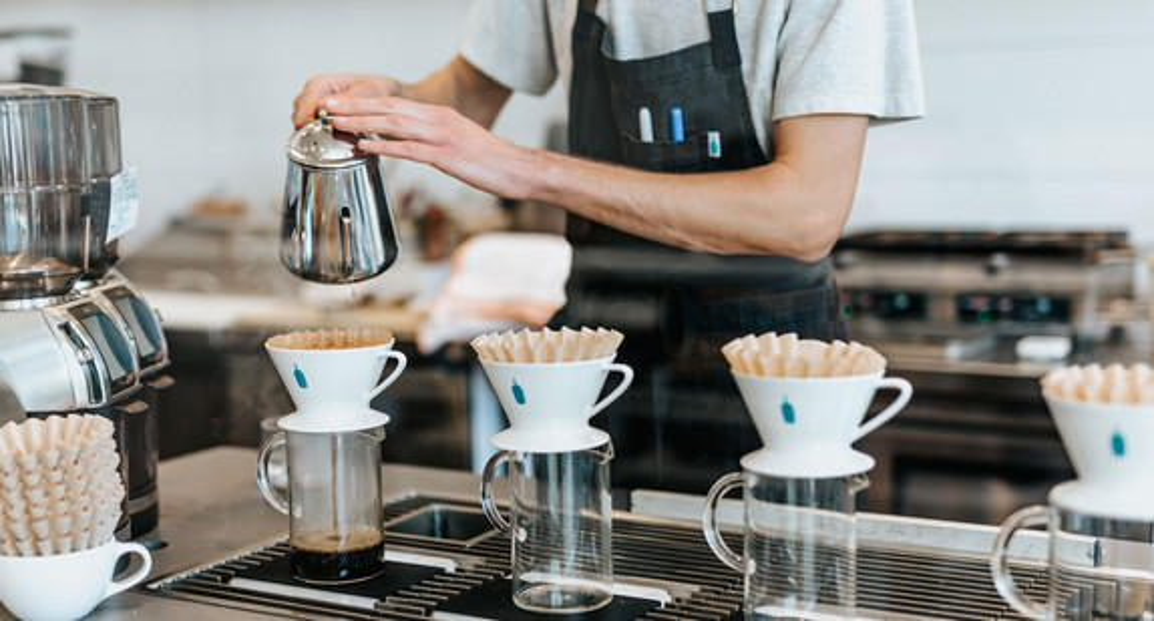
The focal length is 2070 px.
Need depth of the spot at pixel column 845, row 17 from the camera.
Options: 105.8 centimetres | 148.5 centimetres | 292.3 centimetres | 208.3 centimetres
208.3 centimetres
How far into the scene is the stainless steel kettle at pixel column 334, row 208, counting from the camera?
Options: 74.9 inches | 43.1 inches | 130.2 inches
74.9 inches
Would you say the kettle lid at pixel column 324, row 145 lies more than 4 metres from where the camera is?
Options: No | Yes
No
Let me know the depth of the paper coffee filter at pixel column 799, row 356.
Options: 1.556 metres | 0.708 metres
1.556 metres
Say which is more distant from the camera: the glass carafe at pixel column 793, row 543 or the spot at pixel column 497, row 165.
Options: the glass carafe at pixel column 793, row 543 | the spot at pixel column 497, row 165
the spot at pixel column 497, row 165
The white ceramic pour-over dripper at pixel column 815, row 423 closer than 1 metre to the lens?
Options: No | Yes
No
